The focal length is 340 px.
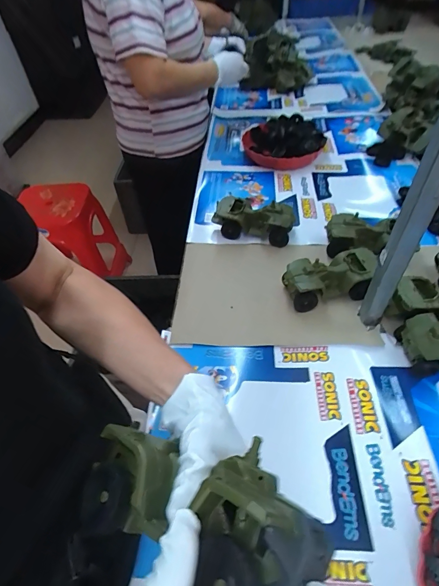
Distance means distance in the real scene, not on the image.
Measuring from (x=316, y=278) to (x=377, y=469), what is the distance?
31.0 centimetres

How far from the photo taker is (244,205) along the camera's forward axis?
0.781 meters

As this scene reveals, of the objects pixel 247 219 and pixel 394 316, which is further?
pixel 247 219

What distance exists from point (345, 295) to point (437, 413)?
0.813 ft

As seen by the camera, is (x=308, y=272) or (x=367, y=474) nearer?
(x=367, y=474)

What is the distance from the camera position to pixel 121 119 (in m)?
0.993

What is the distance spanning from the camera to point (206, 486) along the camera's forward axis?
19.5 cm

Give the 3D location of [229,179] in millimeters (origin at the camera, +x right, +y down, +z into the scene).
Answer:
(29, -317, 958)

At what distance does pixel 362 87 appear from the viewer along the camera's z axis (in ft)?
4.244

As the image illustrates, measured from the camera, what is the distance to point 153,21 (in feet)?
2.430

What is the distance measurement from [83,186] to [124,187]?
0.880 feet

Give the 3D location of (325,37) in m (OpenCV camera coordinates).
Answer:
(0.542, -1.306, 1.773)

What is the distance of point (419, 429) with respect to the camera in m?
0.495

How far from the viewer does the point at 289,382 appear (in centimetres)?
55.5

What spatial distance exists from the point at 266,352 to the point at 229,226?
317 mm

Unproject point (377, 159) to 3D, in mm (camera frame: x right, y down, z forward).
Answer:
(455, -384, 992)

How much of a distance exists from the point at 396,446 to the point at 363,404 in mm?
68

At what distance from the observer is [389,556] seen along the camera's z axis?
40.2cm

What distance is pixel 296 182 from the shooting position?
941 mm

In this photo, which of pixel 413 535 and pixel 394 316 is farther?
pixel 394 316

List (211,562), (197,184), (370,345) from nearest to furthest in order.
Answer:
(211,562)
(370,345)
(197,184)

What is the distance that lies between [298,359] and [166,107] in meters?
0.789

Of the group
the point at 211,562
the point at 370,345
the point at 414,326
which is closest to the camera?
the point at 211,562
